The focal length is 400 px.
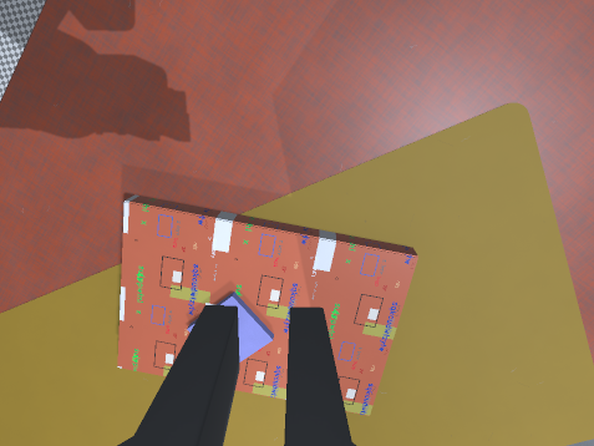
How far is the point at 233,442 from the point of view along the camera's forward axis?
424 millimetres

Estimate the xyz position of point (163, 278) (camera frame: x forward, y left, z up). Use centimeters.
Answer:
(34.4, 11.5, -4.8)

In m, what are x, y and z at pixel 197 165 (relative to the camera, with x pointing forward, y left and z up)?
(0.333, 0.083, 0.048)

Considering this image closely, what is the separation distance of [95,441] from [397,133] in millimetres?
445

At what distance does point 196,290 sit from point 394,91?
22.8 centimetres

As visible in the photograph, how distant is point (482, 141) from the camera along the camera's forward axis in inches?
12.41

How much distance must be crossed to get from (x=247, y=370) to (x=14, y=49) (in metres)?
0.976

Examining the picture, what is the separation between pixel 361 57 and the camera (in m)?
0.301

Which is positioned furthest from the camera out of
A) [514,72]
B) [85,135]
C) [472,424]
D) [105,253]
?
[472,424]

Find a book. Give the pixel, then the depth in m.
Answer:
[269, 280], 0.340 m

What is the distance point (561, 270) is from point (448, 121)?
0.533ft

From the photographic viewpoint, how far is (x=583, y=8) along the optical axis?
0.284m

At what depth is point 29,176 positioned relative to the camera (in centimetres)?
34.4

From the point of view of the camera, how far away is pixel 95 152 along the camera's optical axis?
1.097 feet

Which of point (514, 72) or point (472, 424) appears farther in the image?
point (472, 424)

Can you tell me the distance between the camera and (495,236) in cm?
33.8

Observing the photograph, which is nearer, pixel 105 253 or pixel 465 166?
pixel 465 166

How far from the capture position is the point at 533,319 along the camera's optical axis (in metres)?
0.360
